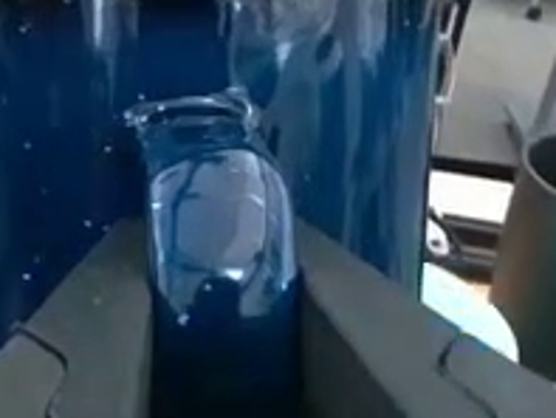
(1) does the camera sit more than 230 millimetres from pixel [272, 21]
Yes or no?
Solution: no
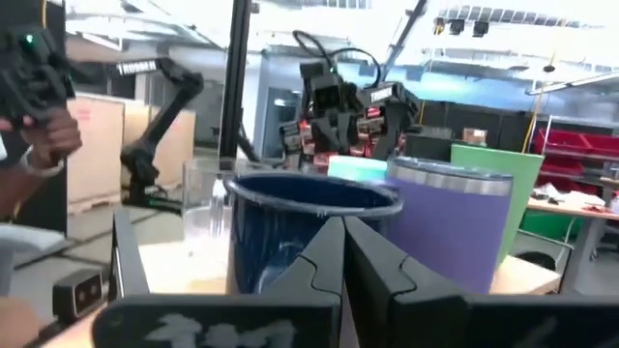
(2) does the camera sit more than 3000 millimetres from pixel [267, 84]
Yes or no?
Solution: yes
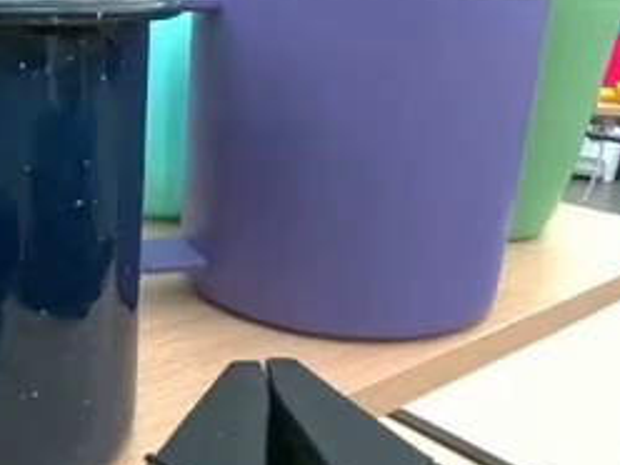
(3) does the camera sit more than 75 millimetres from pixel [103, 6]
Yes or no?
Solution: yes
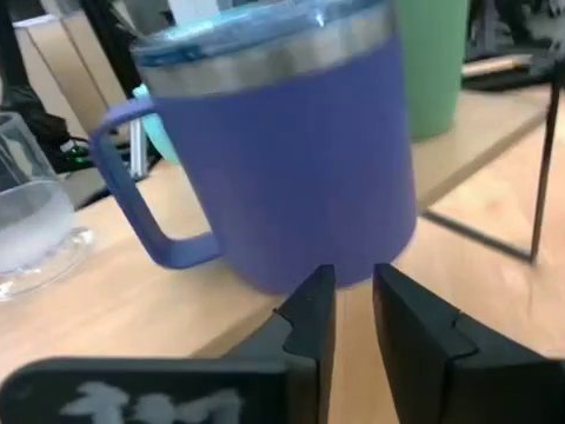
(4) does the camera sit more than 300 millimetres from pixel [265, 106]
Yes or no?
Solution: no
